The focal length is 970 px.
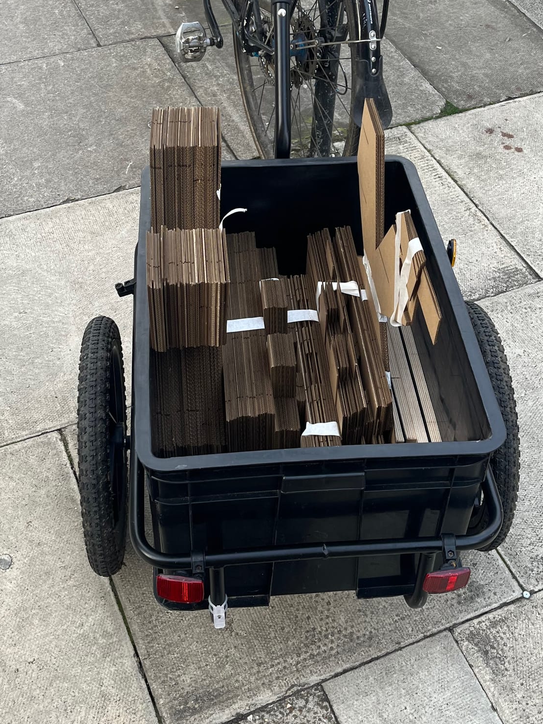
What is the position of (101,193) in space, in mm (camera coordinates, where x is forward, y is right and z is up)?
(4092, -720, 714)

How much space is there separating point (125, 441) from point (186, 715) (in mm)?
749

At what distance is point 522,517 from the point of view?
312 centimetres

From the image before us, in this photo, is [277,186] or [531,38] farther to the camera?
[531,38]

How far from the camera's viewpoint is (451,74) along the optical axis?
483 centimetres

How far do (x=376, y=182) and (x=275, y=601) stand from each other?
4.14 ft

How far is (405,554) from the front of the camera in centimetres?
234

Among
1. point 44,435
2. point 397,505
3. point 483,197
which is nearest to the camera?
point 397,505

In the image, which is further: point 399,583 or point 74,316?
point 74,316

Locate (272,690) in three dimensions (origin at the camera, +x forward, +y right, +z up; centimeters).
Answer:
(272, 0, -90)

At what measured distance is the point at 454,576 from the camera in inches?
91.4

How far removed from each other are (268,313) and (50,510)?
950 mm

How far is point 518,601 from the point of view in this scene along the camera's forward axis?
294 cm

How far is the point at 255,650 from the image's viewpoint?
2791mm

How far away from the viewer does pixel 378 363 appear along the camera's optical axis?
2.51 meters

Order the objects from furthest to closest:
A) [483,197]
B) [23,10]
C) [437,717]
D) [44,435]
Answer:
[23,10]
[483,197]
[44,435]
[437,717]

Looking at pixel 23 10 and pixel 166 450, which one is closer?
pixel 166 450

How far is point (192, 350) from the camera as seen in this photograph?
2603mm

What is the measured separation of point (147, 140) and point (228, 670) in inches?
98.7

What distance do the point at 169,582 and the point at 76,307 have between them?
1.59m

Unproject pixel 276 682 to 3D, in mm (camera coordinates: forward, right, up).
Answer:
(2734, 15, -879)

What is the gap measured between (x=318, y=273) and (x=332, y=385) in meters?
0.44

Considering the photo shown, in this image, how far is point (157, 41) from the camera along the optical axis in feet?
16.1
